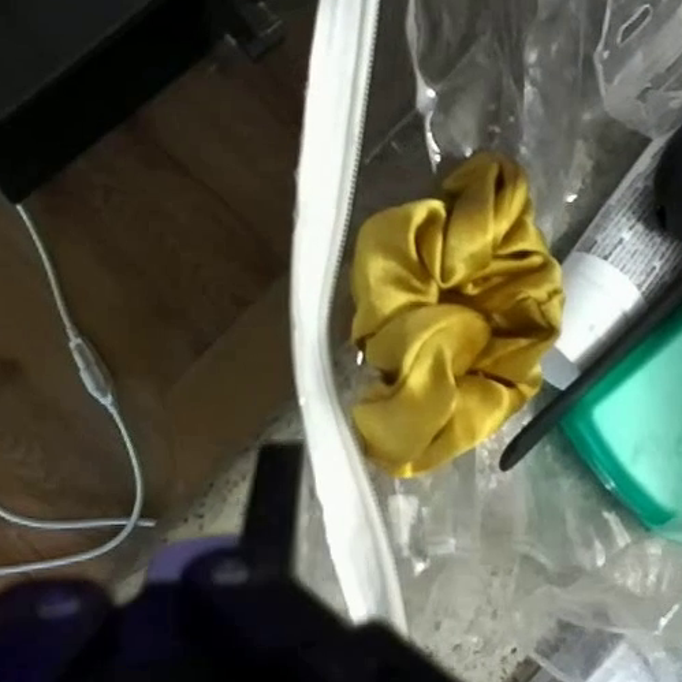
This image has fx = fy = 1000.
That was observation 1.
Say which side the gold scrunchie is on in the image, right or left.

Right

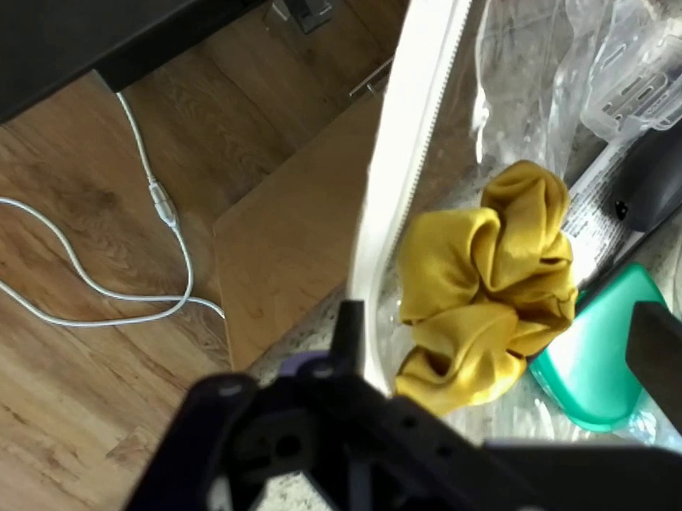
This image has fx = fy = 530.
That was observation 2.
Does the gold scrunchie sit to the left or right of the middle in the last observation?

Right

